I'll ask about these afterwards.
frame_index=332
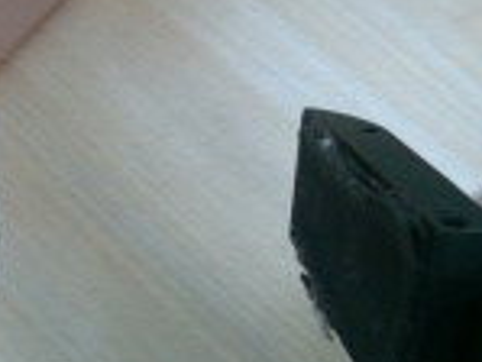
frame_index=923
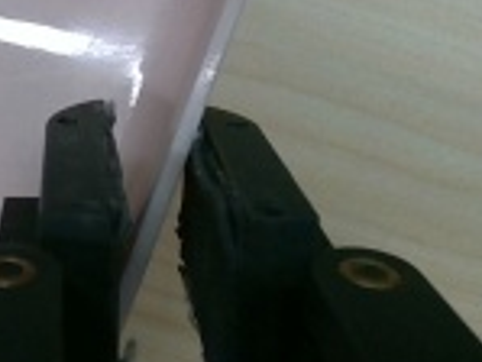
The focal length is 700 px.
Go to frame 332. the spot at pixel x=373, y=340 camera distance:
8.7 cm
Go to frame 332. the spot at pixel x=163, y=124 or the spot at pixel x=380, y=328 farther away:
the spot at pixel x=163, y=124
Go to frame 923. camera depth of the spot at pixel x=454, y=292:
20.5 cm
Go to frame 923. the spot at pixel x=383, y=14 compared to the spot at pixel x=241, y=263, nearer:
the spot at pixel x=241, y=263
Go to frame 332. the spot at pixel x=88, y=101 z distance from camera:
17.8 cm
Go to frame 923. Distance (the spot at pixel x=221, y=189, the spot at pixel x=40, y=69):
9.2 cm
